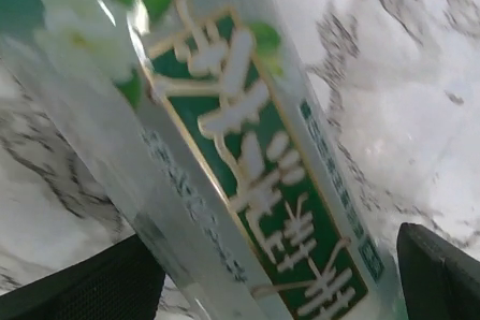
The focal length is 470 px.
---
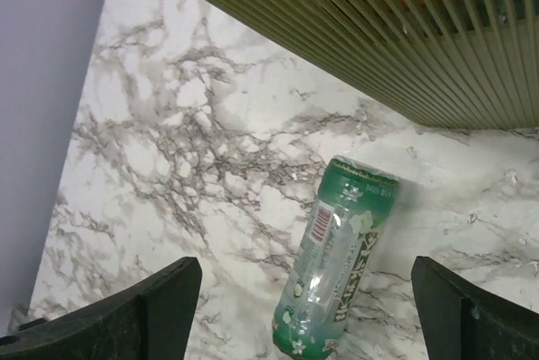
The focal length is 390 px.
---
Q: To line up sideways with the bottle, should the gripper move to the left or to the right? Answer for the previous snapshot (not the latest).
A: Left
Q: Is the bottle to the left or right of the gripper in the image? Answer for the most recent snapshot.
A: Right
